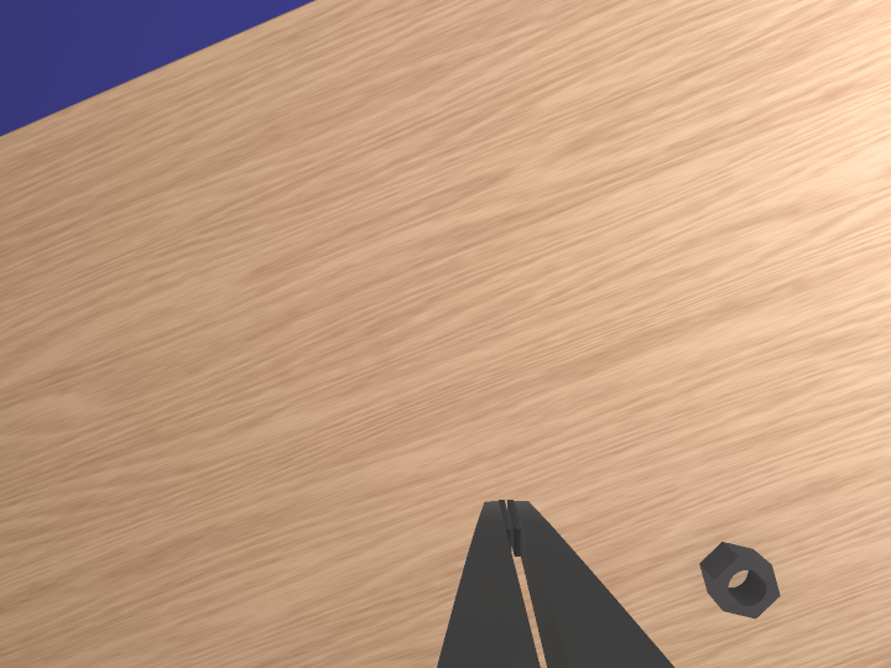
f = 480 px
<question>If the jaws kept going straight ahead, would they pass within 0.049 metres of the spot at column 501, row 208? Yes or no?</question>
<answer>no</answer>
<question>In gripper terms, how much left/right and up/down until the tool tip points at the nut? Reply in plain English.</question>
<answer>Needs 0.19 metres right and 0.15 metres down to point at the nut.</answer>
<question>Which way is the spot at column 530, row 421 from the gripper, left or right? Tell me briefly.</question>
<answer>Confirmed: right.</answer>
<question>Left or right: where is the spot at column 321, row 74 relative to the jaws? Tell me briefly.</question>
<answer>Left, as far as I can tell.</answer>
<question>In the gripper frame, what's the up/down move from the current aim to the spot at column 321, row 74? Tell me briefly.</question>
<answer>Should be 0.20 metres up.</answer>
